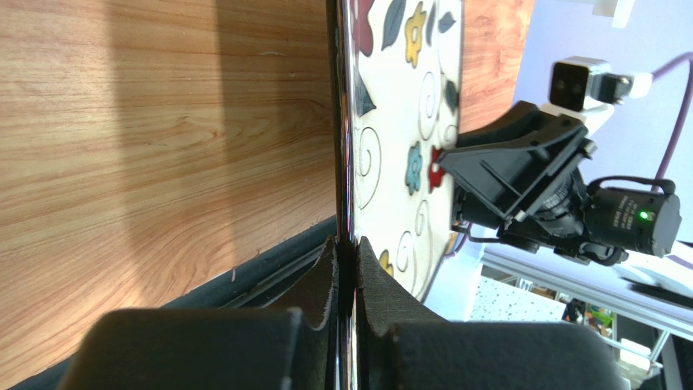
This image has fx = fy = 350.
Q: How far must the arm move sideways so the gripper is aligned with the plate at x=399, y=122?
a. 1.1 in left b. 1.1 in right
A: b
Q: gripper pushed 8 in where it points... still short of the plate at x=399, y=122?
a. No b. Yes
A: a
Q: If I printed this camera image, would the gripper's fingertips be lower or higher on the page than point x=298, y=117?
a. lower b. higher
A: a
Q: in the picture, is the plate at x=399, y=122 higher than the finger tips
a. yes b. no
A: a
